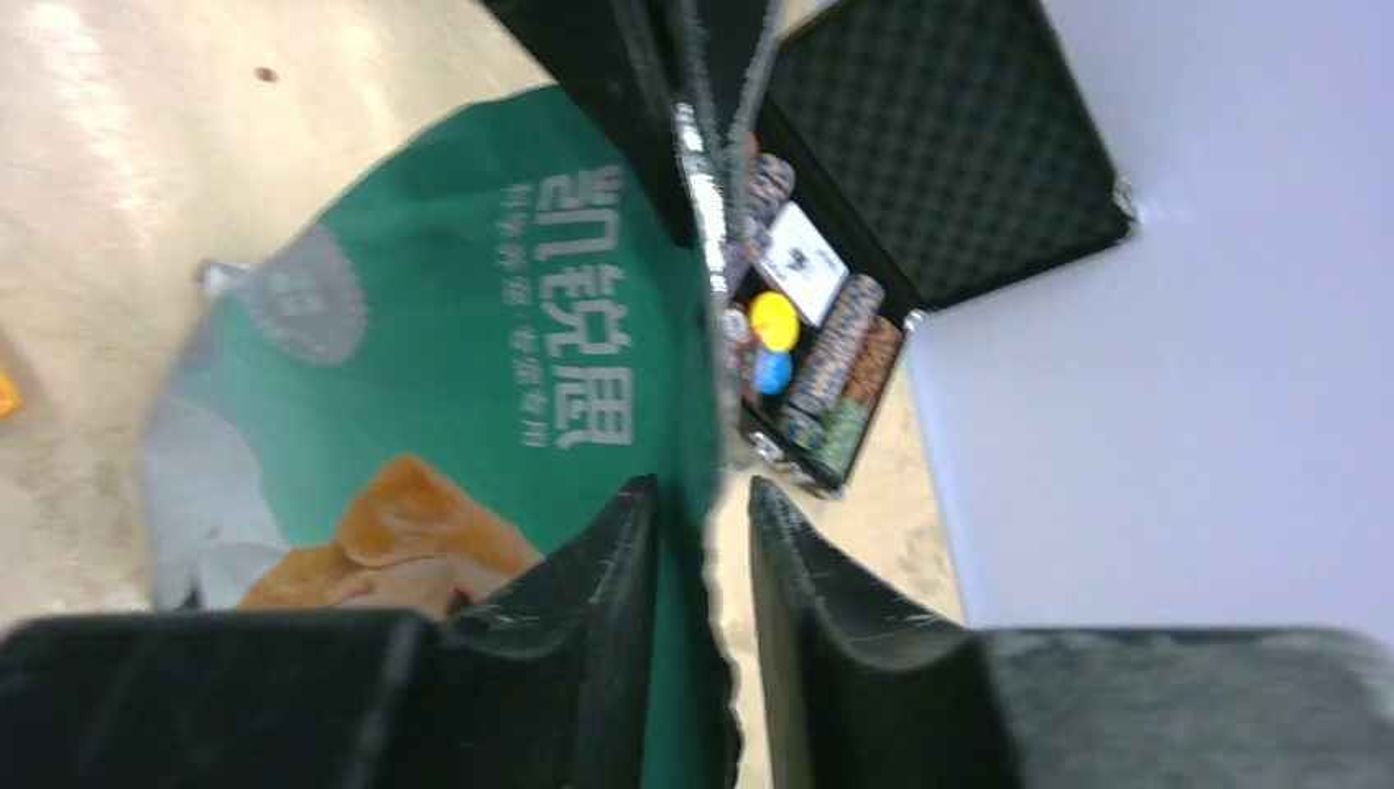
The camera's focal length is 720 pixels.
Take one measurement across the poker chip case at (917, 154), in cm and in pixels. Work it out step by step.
Actual size ~ 22.4 cm
Opposite edges: (804, 212), (1071, 76)
Size in pixels = sqrt((1071 - 804)**2 + (212 - 76)**2) = 300 px
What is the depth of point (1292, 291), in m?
0.536
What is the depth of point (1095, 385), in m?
0.661
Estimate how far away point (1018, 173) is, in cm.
57.2
